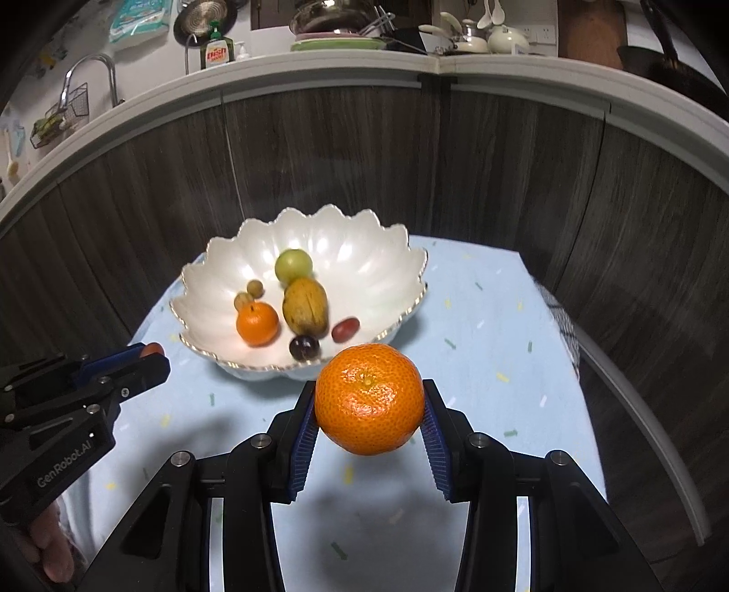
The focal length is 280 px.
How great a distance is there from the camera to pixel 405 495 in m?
0.179

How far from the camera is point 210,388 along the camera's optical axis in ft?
0.815

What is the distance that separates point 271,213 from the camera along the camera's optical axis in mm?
517

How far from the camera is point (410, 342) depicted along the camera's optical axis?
290 mm

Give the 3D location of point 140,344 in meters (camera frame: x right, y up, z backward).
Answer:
(-0.144, -0.020, -0.133)

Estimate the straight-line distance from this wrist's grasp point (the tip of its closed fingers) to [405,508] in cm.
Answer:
11.9

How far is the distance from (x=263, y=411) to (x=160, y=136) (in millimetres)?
494

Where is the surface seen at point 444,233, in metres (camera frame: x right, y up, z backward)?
(0.183, 0.195, -0.648)

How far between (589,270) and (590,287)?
0.025 metres

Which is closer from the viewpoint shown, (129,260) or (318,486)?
(318,486)

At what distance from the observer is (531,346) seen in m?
0.274

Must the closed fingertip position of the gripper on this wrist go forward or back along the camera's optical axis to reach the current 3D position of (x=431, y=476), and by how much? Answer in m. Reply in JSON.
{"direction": "forward", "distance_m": 0.059}

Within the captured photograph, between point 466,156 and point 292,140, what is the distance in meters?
0.339

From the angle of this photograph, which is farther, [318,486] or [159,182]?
[159,182]

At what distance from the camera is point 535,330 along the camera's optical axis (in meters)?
0.288

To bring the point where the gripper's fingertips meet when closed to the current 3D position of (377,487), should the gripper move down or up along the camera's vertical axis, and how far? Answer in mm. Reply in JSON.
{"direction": "down", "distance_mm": 96}

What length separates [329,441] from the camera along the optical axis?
0.703 ft

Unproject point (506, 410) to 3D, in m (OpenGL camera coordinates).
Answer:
(0.126, -0.089, -0.224)

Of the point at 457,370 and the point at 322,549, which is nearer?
the point at 322,549

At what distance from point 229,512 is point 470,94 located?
0.613 metres

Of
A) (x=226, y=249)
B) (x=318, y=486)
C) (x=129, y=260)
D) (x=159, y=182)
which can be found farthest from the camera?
(x=129, y=260)

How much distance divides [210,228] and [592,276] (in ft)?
2.199

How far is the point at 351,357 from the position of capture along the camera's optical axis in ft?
0.341

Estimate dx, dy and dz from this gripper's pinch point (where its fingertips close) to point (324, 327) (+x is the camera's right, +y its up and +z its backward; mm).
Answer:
(-46, 22, -153)

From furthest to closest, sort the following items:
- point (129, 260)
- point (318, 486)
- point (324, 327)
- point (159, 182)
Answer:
point (129, 260), point (159, 182), point (324, 327), point (318, 486)

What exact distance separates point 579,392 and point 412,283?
21.4 centimetres

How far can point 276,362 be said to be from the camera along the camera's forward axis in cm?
26.5
